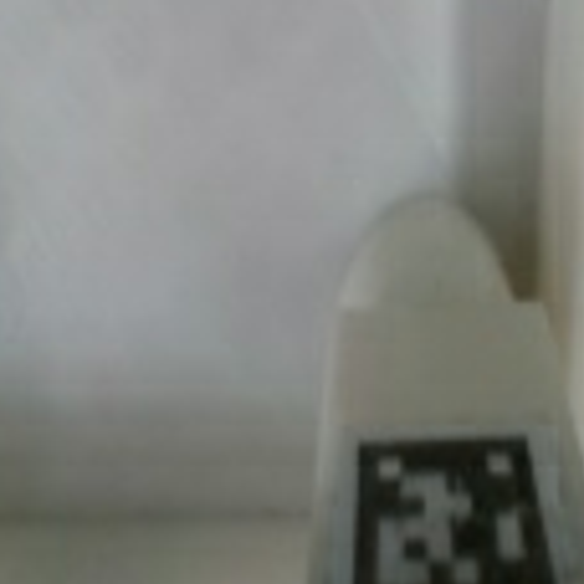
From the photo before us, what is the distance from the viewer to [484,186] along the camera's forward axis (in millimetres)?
133

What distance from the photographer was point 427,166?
0.438 feet

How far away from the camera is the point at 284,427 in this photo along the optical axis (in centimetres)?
14.5

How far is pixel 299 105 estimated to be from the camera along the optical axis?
13.4cm

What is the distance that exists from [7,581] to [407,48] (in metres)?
0.084

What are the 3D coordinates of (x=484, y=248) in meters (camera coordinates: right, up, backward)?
(0.032, 0.004, -0.132)

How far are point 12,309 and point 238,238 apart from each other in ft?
0.126

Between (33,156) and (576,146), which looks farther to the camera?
(33,156)

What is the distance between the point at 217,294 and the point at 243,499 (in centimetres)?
2.2

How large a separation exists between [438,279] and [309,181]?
0.023 metres

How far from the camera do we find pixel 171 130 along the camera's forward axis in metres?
0.136

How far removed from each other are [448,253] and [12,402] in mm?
76

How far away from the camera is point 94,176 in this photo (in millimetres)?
139

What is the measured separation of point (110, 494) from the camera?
0.149m

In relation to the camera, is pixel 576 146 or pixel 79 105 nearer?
pixel 576 146

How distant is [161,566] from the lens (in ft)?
0.472

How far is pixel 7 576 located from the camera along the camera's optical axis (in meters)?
0.145

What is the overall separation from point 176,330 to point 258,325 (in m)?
0.014

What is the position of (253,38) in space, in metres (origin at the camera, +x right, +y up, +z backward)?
(-0.006, 0.023, -0.132)

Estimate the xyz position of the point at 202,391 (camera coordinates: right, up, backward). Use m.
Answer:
(-0.015, -0.010, -0.145)

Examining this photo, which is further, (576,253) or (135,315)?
(135,315)
